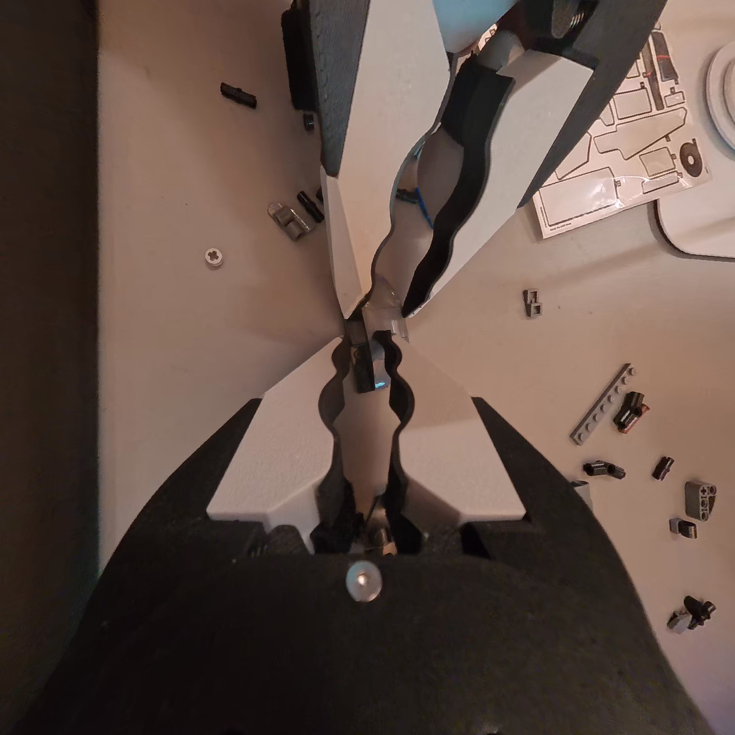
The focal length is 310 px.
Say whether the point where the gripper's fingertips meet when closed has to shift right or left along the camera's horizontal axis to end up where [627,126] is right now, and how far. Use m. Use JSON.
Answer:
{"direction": "right", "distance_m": 0.171}

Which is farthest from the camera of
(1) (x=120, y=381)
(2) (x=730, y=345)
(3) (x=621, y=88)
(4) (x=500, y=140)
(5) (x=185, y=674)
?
(2) (x=730, y=345)

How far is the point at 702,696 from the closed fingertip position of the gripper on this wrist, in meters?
0.325

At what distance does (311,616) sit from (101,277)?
16.6 centimetres

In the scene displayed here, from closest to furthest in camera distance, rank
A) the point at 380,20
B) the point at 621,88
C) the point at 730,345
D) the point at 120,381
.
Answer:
1. the point at 380,20
2. the point at 120,381
3. the point at 621,88
4. the point at 730,345

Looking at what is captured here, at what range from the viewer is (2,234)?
115mm

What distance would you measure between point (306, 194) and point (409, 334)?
8.9 cm

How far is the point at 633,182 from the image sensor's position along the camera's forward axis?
0.656ft

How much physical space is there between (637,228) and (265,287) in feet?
0.800

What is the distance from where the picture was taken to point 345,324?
158 mm

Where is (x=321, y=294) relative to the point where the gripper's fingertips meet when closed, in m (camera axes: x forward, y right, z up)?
(0.008, -0.024, 0.023)

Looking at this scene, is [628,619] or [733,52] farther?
[733,52]

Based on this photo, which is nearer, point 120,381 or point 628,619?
point 628,619

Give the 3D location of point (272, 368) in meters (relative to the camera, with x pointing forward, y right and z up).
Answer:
(0.154, -0.048, 0.000)

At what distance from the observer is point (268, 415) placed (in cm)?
8.7

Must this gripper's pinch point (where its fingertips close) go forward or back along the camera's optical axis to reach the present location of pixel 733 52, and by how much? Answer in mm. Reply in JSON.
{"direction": "forward", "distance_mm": 67}

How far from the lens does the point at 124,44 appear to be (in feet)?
0.472

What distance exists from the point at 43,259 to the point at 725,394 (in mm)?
397

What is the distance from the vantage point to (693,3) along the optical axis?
218 mm

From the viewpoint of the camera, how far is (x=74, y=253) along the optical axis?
12.9 cm

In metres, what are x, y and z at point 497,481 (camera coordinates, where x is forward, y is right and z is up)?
(0.070, 0.029, -0.026)

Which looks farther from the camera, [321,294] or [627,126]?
[627,126]

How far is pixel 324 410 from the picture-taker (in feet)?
0.307

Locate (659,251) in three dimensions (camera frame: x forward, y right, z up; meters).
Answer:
(0.210, 0.199, 0.079)

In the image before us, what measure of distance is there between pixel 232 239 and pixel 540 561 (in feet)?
0.553

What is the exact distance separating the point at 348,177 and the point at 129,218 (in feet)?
0.381

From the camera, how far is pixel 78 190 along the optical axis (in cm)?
13.0
